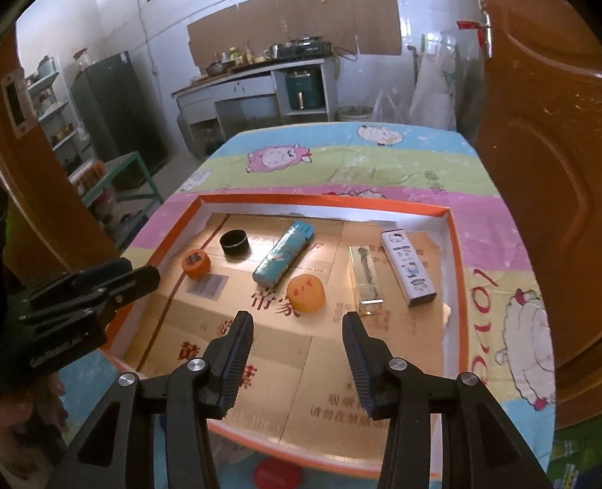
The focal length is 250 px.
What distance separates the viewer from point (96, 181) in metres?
1.050

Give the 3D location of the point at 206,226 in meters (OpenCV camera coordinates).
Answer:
(-0.122, -0.024, 0.300)

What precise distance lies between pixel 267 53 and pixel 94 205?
6.020ft

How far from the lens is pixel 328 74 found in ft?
4.267

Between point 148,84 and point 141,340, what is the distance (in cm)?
289.4

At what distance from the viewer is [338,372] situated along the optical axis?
155 mm

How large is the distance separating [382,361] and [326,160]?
1.124 feet

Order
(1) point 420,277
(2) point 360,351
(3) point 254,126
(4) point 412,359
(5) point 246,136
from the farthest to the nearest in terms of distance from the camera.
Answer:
(3) point 254,126, (5) point 246,136, (1) point 420,277, (4) point 412,359, (2) point 360,351

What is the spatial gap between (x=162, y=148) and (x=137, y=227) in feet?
4.988

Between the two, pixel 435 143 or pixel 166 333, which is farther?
pixel 435 143

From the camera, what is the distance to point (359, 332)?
9.7cm

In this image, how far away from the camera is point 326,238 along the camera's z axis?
24.7cm

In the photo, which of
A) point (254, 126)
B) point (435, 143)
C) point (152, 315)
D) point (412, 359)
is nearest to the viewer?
point (412, 359)

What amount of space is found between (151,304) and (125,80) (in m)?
2.755

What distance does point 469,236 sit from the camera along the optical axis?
0.223 metres

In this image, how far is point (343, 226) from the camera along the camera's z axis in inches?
10.06

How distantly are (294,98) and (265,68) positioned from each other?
306 millimetres

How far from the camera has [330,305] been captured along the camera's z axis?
0.630 ft

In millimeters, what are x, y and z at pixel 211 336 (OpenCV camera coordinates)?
(-77, 78, 189)

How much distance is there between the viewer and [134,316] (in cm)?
20.5

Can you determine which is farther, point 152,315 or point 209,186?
point 209,186

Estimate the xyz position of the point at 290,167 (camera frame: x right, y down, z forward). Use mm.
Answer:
(-16, -121, 373)

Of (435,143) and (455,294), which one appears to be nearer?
(455,294)
